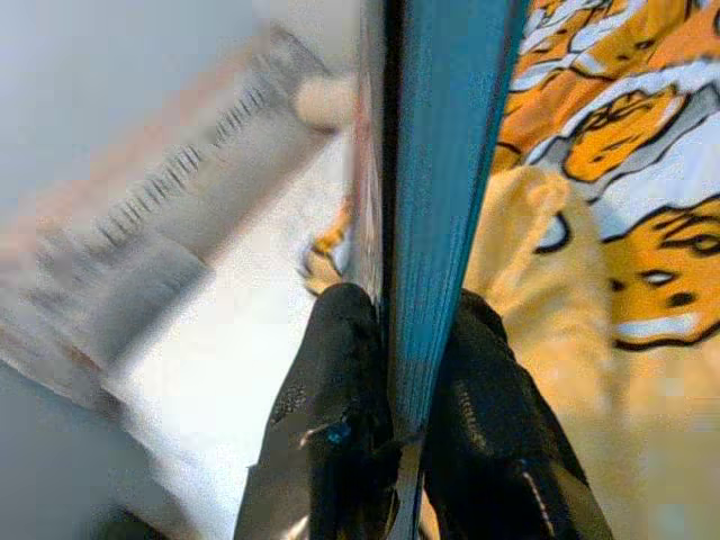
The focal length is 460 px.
Camera-to-pixel column 603, row 308 range? I need it in cm. A rough figure will do. -> 27
Camera-to-pixel column 590, row 329 range? I need it in cm. A rough figure will do. -> 26
Camera-to-pixel column 677, row 27 range? I need it in cm. A rough figure will do. -> 50
Camera-to-pixel column 581, row 374 range? I need it in cm. A rough figure will do. -> 24
Camera-to-pixel column 371, row 501 range? I need it in cm. A rough figure will do. -> 6
Camera-to-pixel column 584, row 231 range? I need it in cm. A rough figure will do. -> 30
From the camera, how far is pixel column 536, row 287? I need it in cm. A rough figure will do. -> 28
how far away is pixel column 677, row 27 from pixel column 536, row 287
I need it in cm. A rough figure will do. -> 42
